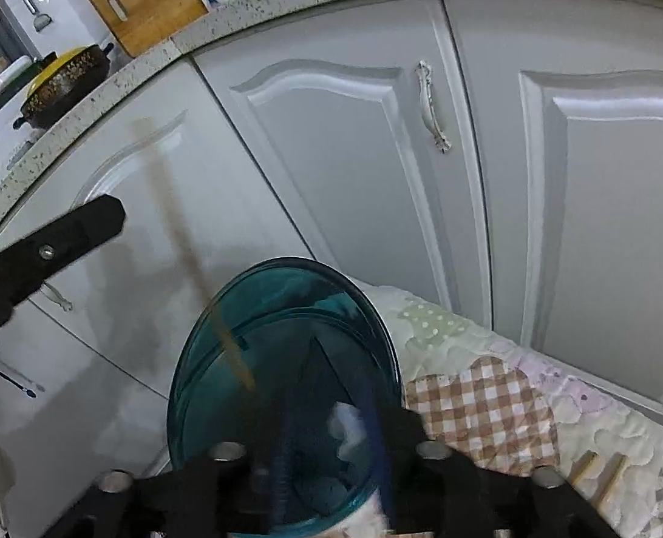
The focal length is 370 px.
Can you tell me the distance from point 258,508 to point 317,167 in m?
0.567

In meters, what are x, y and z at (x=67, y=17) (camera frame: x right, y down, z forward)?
(-0.726, -0.717, 0.669)

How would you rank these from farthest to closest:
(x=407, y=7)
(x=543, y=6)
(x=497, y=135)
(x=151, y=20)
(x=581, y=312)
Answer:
(x=151, y=20) > (x=581, y=312) > (x=497, y=135) > (x=407, y=7) > (x=543, y=6)

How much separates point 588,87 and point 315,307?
0.280m

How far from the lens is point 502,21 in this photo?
0.761 feet

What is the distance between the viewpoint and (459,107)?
33.1cm

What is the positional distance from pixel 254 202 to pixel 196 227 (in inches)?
5.34

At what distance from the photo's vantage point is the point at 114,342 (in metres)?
0.577

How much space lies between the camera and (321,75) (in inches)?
16.19

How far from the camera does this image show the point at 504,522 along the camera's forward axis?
0.060 m

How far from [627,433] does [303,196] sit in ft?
2.079

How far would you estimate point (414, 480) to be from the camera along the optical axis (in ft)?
0.234

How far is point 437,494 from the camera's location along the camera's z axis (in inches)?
2.56

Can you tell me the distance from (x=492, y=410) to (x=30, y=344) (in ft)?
2.114

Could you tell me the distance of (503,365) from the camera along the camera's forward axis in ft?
0.788

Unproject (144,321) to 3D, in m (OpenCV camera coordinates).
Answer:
(-0.340, 0.094, 0.615)

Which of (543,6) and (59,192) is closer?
(543,6)

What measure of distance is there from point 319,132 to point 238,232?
0.295 meters

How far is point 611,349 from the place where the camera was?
0.425m

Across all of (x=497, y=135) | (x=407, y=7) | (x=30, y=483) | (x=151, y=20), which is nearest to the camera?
(x=407, y=7)

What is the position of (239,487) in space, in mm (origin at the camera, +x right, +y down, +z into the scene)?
(-20, 47, 69)

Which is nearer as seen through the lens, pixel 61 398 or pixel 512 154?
pixel 512 154
